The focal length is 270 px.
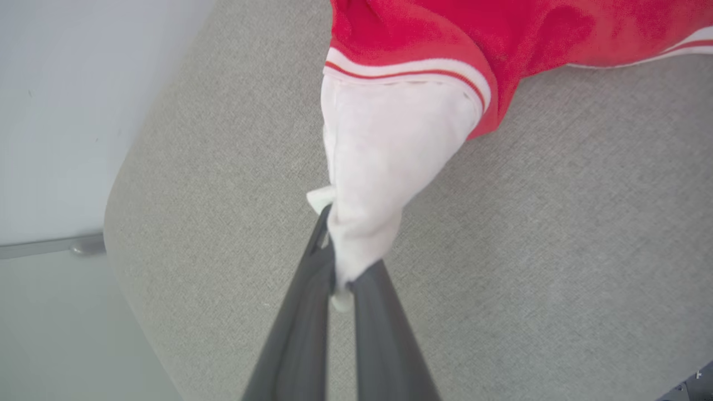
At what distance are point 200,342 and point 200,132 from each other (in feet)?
0.713

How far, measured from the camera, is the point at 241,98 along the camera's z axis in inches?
10.15

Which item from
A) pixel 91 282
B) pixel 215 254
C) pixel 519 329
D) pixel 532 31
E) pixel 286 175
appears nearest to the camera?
pixel 532 31

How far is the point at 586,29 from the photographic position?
5.73 inches

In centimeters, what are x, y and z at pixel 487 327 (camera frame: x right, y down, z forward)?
(8.9, 9.3, 18.2)

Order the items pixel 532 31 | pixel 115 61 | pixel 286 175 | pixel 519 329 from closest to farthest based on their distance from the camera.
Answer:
pixel 532 31 → pixel 519 329 → pixel 286 175 → pixel 115 61

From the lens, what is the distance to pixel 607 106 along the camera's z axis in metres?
0.158

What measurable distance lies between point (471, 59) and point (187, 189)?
28.3 centimetres

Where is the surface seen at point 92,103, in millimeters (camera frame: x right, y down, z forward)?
(-440, -147, 434)

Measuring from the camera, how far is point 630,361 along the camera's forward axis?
163mm

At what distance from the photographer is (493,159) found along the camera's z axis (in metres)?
0.178

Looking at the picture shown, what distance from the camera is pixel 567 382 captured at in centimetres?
17.3

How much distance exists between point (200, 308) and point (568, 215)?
326 millimetres

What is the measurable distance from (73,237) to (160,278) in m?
0.528

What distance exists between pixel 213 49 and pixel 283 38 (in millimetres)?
97

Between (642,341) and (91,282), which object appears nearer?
(642,341)

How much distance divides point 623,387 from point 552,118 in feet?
0.601

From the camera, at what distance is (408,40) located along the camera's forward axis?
15.2 cm

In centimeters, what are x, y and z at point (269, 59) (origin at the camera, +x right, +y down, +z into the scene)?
(-7.8, -12.0, 24.6)

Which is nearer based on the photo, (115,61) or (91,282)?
(115,61)

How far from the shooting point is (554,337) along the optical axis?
0.172 m

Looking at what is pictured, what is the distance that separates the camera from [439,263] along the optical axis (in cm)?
18.9

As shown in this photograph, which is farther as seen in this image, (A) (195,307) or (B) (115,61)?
(B) (115,61)
